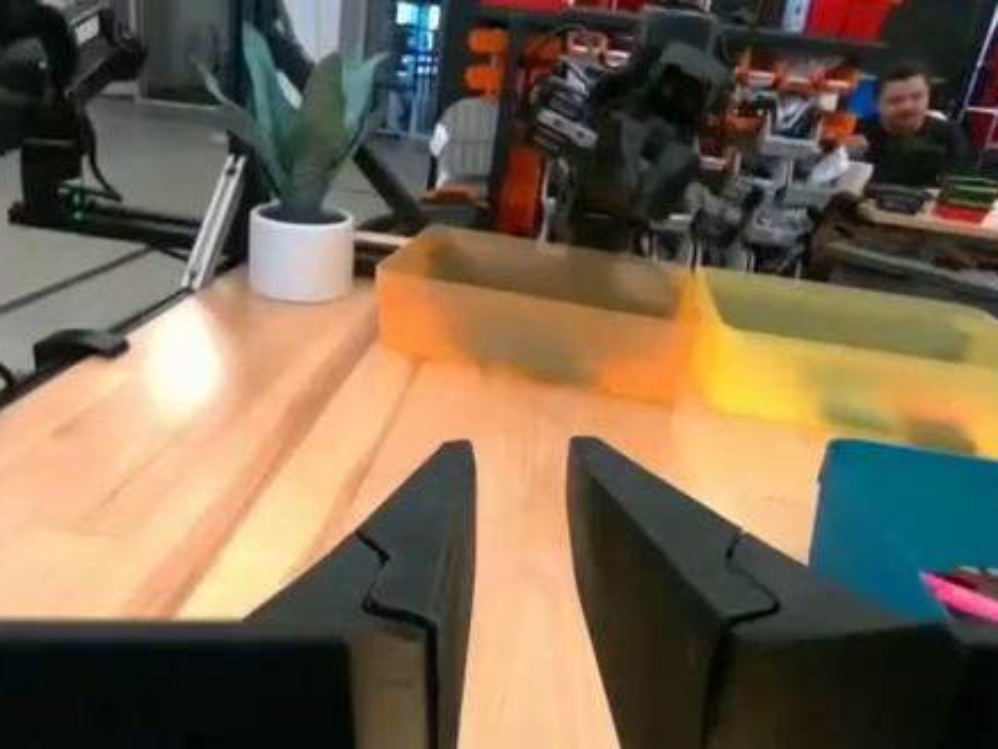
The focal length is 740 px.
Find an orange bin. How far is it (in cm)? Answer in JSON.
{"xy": [535, 316], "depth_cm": 55.5}
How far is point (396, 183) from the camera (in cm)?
73.2
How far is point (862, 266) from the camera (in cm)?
206.1
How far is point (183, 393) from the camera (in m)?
0.487
